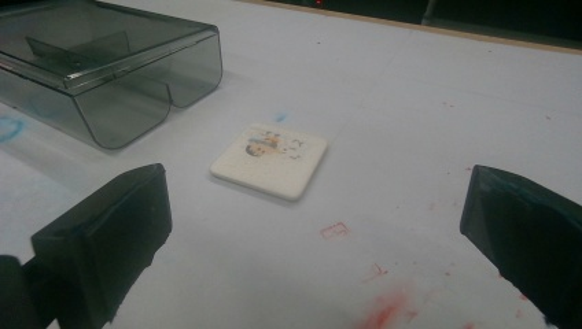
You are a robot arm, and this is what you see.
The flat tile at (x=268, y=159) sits 18 cm from the camera.
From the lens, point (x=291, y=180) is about 17 cm away.
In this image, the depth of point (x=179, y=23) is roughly 24 cm.
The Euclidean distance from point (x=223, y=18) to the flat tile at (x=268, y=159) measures 31 cm.
